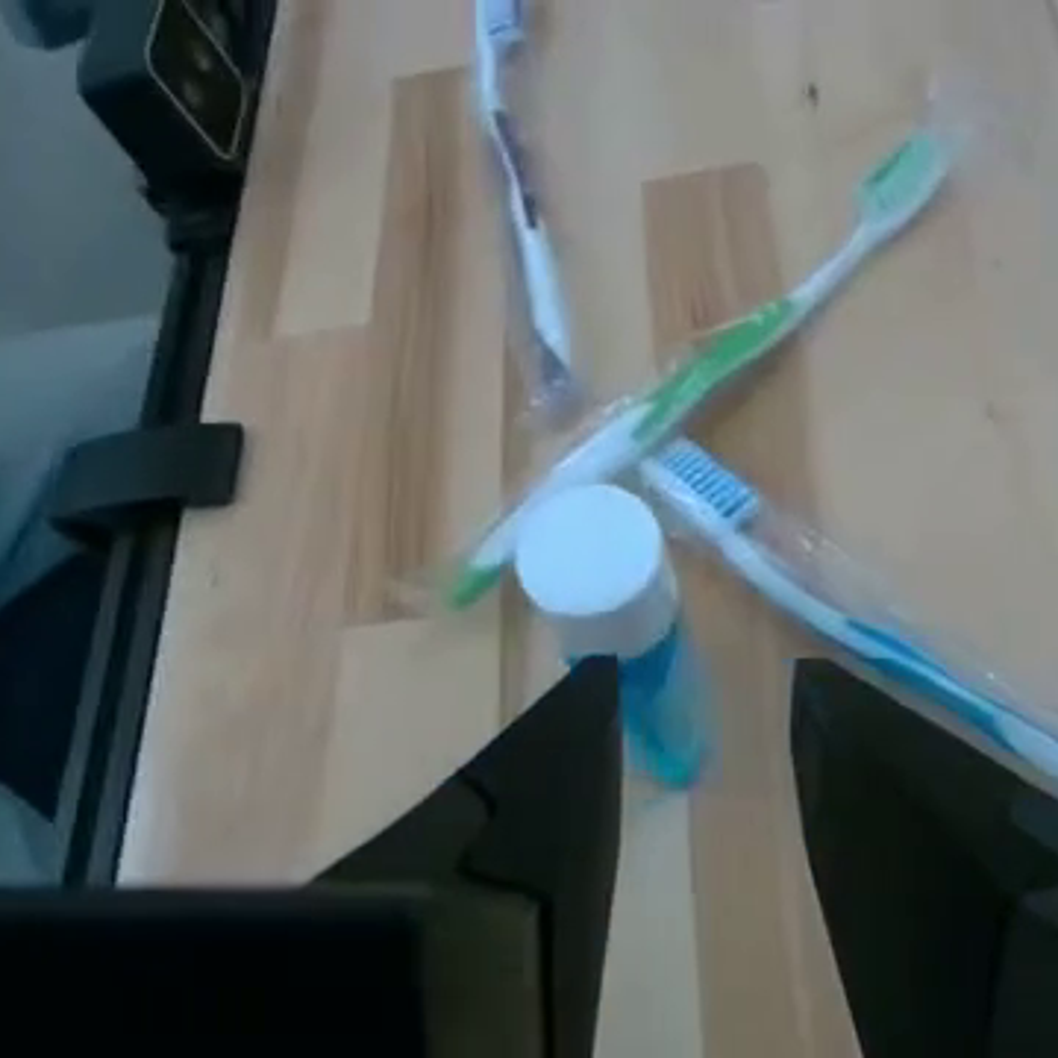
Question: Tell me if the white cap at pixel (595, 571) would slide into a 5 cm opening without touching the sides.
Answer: yes

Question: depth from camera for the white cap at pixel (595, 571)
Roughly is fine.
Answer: about 0.14 m

